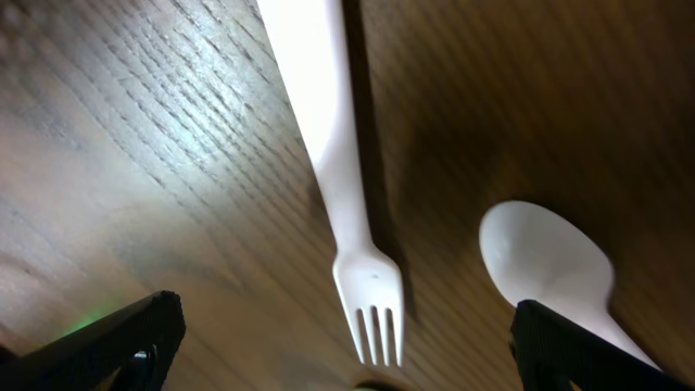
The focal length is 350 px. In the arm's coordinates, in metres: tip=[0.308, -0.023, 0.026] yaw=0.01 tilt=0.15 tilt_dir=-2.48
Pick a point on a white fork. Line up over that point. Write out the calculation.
White fork: at (305, 23)
Where the gripper would land: (356, 242)
Offset right in the picture: about -0.015 m
Offset up in the picture: about 0.070 m
Picture right, in the arm's axes = (cos(yaw), sin(yaw)) = (cos(0.01), sin(0.01)) = (1.000, 0.010)
Picture up, in the arm's axes = (-sin(yaw), cos(yaw)) = (-0.010, 1.000)
Move = offset right * picture right + offset up * picture up = -0.015 * (1.000, 0.010) + 0.070 * (-0.010, 1.000) = (-0.016, 0.070) m
Goal = tip + move = (0.308, -0.023) + (-0.016, 0.070) = (0.292, 0.047) m
Distance to move = sqrt((-0.016)^2 + 0.070^2) = 0.072 m
Lined up already (within 0.02 m)? 0.072 >= 0.02, so no
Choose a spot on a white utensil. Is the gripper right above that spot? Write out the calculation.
White utensil: at (548, 266)
Where the gripper would land: (356, 242)
Offset right in the picture: about 0.065 m
Offset up in the picture: about -0.002 m
Picture right, in the arm's axes = (cos(yaw), sin(yaw)) = (cos(0.01), sin(0.01)) = (1.000, 0.010)
Picture up, in the arm's axes = (-sin(yaw), cos(yaw)) = (-0.010, 1.000)
Move = offset right * picture right + offset up * picture up = 0.065 * (1.000, 0.010) + (-0.002) * (-0.010, 1.000) = (0.065, -0.001) m
Goal = tip + move = (0.308, -0.023) + (0.065, -0.001) = (0.373, -0.024) m
Distance to move = sqrt(0.065^2 + (-0.001)^2) = 0.065 m
Lined up (within 0.02 m)? 0.065 >= 0.02, so no
